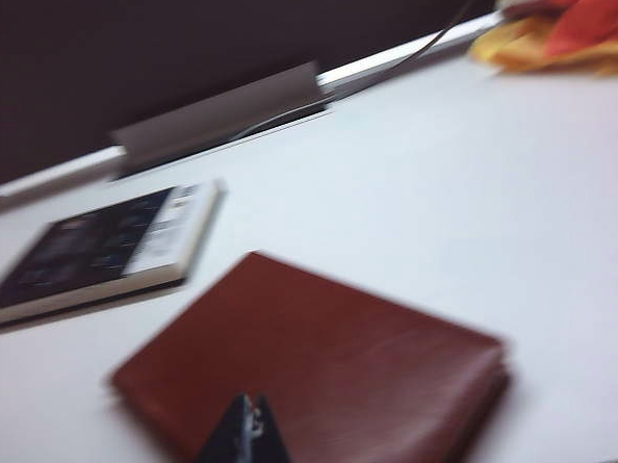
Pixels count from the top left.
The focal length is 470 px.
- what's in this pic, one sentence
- A white tabletop with two book-like items, a cable near the back edge and some yellow and red material in the far corner.
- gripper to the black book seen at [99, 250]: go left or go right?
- left
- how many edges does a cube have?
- 12
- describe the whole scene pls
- A blurry, tilted view of a white table with a reddish-brown leather-look book or case in front and a thick book with a dark and white cover to the left. Along the back edge there's a grey panel with a thin cable running past it, and some yellow and red material sits in the top right corner. The background behind the table is dark.
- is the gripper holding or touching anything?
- Doesn't look like it's holding anything; can't tell if it's touching
